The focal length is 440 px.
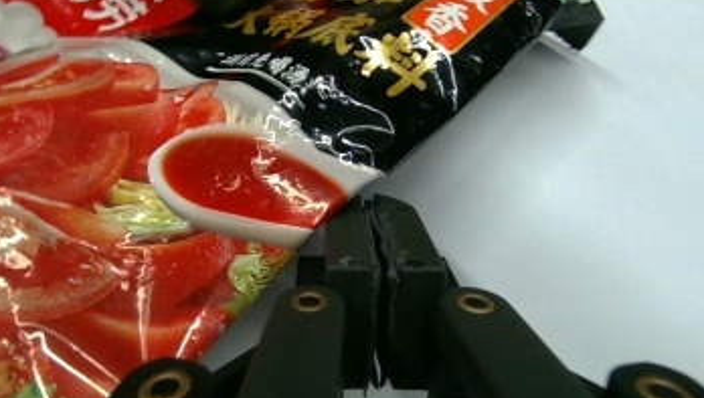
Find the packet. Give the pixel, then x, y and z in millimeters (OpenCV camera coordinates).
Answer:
(98, 176), at (-52, -5, 86)

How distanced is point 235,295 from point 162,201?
24 millimetres

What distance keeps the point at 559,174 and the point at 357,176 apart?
0.083m

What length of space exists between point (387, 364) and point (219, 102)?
6.3 centimetres

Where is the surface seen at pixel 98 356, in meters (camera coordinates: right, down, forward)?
(-0.043, 0.027, 0.072)

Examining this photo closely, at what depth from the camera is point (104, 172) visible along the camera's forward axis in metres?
0.086

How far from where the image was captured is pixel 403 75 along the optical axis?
94mm

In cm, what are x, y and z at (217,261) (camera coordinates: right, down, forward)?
(-2.6, 1.2, 8.2)

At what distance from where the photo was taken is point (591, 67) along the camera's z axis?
0.544 ft

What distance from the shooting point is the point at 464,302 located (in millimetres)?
70

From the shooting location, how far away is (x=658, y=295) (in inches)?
4.83

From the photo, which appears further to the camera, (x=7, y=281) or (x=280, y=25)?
(x=280, y=25)

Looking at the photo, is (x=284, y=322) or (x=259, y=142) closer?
(x=284, y=322)

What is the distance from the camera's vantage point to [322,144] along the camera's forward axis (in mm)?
88

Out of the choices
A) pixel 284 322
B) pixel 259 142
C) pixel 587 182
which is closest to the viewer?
pixel 284 322

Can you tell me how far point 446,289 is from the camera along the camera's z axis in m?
0.073

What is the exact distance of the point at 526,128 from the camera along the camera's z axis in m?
0.150

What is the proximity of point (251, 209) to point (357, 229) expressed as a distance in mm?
21
